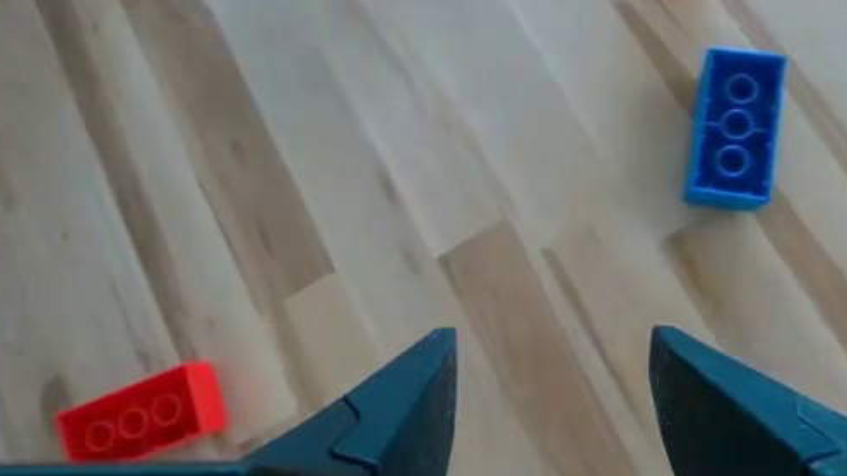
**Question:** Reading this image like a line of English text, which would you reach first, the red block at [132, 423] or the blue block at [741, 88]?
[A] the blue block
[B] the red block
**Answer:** B

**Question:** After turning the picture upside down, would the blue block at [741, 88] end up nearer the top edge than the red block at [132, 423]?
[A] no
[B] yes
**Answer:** A

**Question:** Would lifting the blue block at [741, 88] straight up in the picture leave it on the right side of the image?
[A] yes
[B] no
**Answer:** A

